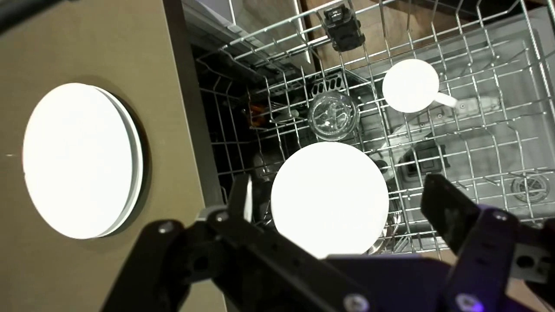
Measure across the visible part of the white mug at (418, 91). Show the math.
True span ≈ 7.9 cm
Opposite edges: (415, 59), (421, 110)
Apparent span = √((421 - 415)² + (110 - 59)²) = 51 px
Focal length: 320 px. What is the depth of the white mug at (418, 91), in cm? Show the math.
Depth = focal length × true span / apparent span = 320 × 7.9 / 51 = 49.6 cm
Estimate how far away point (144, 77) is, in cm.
39.7
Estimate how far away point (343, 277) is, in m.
0.077
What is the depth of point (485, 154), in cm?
56.9
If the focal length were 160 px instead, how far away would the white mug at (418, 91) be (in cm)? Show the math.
Depth = focal length × true span / apparent span = 160 × 7.9 / 51 = 24.8 cm
